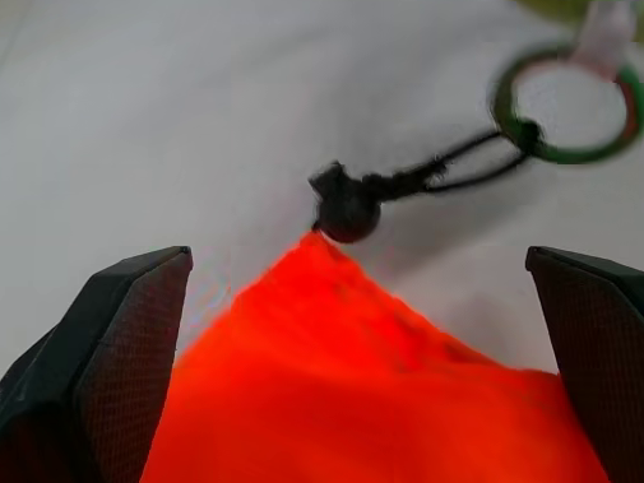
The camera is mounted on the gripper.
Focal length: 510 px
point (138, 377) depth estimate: 7 cm
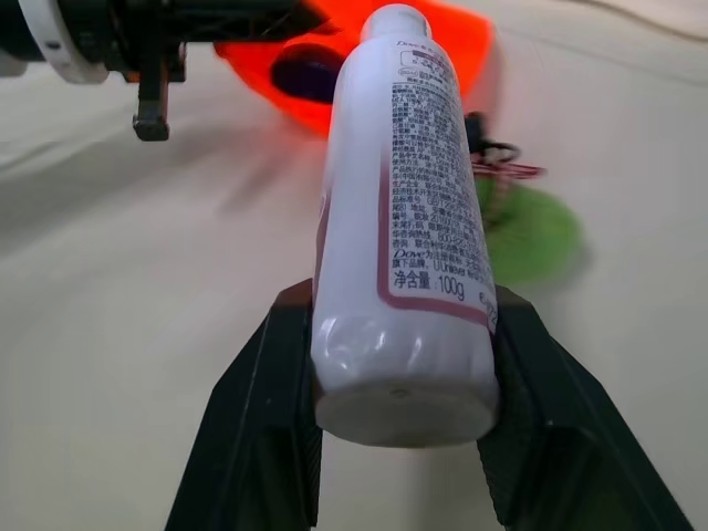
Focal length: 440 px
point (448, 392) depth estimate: 6 cm
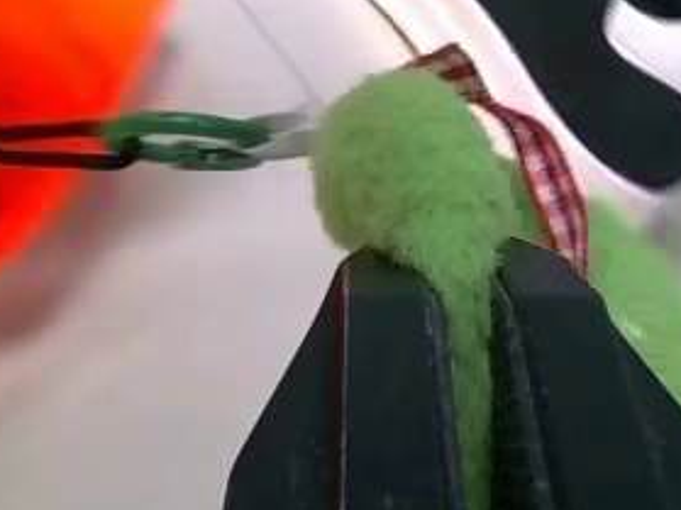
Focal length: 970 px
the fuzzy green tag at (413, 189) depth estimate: 8 cm
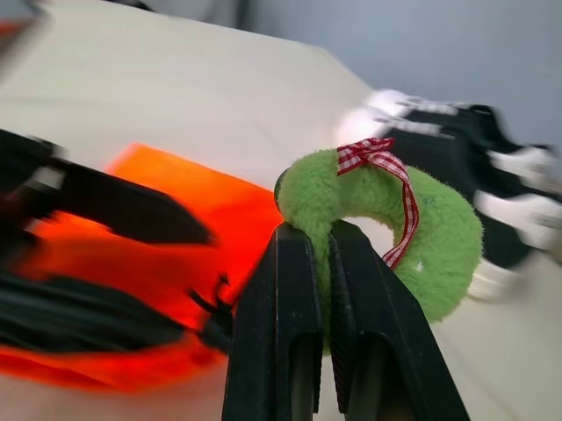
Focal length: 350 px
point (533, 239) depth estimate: 29 cm
